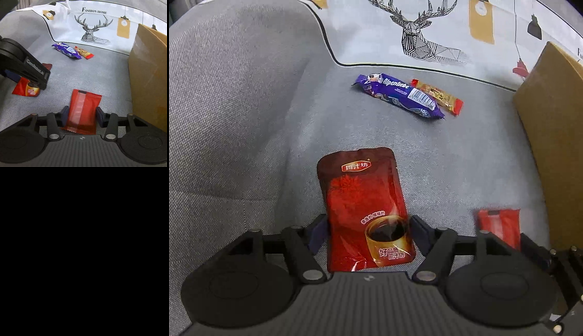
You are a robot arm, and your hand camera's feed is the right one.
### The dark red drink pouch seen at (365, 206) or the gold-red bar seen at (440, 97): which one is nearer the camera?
dark red drink pouch

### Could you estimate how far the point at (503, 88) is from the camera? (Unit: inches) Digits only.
9.8

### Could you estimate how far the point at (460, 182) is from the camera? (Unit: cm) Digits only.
18.1

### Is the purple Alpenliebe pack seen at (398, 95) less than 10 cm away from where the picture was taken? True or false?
false

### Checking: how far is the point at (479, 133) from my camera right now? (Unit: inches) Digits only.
8.2

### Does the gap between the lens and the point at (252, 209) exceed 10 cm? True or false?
true

